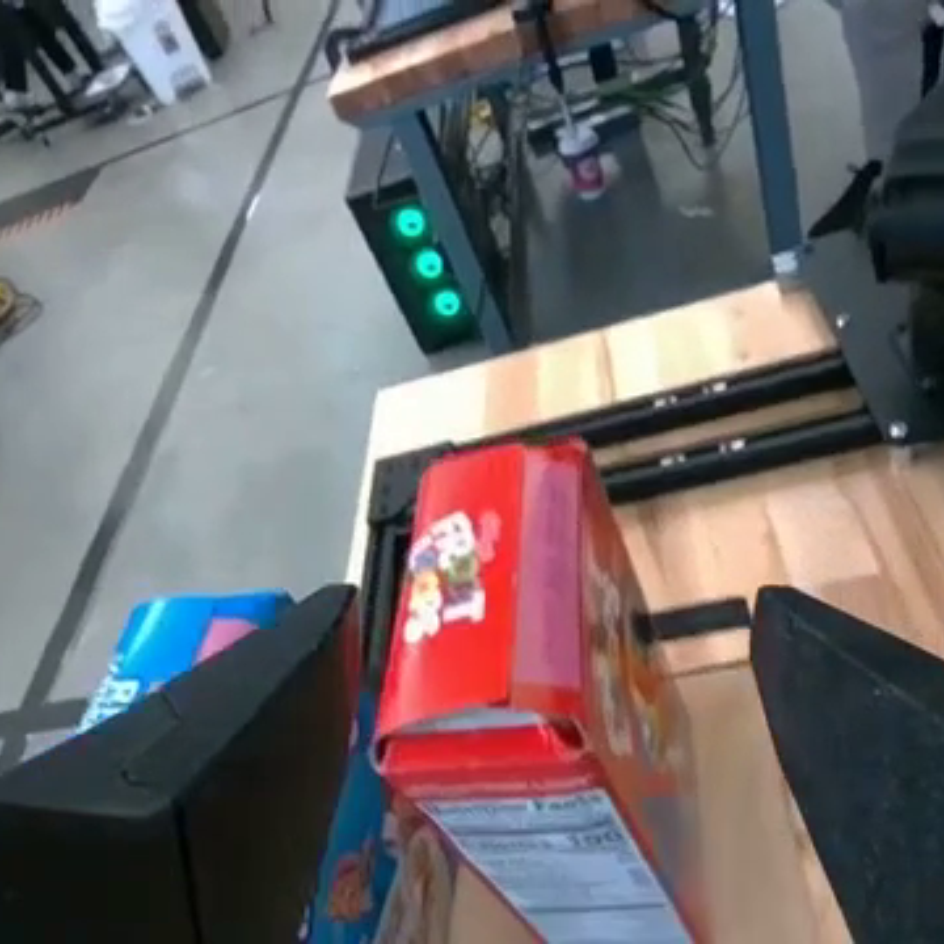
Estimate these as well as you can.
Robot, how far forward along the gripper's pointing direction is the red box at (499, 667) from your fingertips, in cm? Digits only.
3.0
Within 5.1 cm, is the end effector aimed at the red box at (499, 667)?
yes
